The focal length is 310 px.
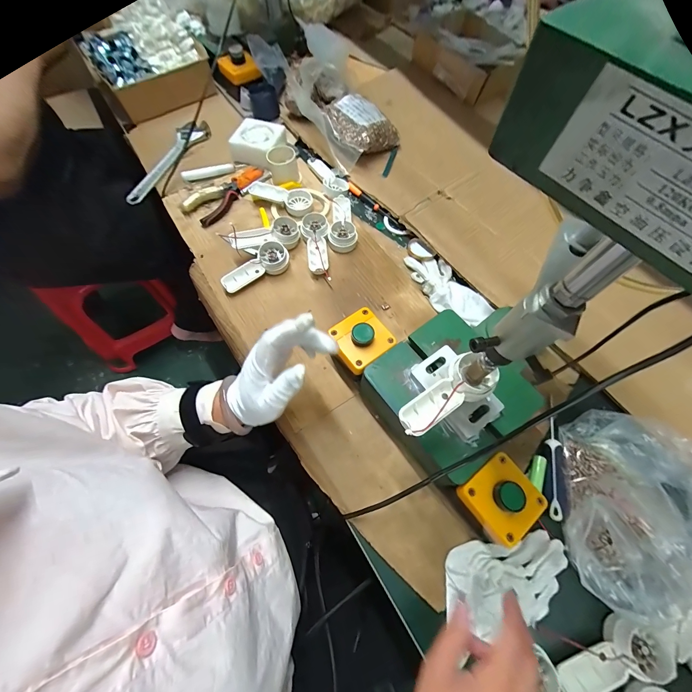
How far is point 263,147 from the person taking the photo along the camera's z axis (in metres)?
0.590

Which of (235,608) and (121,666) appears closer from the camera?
(121,666)

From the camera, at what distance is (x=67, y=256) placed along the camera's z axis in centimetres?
74.2

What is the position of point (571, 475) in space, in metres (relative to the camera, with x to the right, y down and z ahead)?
(0.273, 0.157, 0.375)

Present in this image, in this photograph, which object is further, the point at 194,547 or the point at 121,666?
the point at 194,547

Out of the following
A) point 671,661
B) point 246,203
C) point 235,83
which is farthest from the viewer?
point 235,83

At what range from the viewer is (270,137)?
0.584m

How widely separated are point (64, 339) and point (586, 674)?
125.6 centimetres

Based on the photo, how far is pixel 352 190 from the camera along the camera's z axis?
573 millimetres

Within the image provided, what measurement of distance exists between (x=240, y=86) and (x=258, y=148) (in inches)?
6.65

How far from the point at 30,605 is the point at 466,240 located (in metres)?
0.595

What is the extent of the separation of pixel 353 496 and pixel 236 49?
2.778 ft

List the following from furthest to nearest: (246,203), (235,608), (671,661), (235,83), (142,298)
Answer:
(142,298)
(235,83)
(246,203)
(671,661)
(235,608)

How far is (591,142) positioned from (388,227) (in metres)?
0.481

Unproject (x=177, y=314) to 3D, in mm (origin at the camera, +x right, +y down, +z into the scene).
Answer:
(-565, -105, 1039)

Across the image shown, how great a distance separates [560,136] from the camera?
3.83 inches

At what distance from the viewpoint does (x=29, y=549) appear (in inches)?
7.16

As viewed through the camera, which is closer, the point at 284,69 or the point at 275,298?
the point at 275,298

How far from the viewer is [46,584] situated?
0.175m

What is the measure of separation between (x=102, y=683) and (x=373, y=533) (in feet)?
0.810

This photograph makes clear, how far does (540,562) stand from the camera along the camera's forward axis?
336mm

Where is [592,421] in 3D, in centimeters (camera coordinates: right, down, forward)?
(31.2, 9.5, 39.2)

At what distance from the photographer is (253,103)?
1.996ft
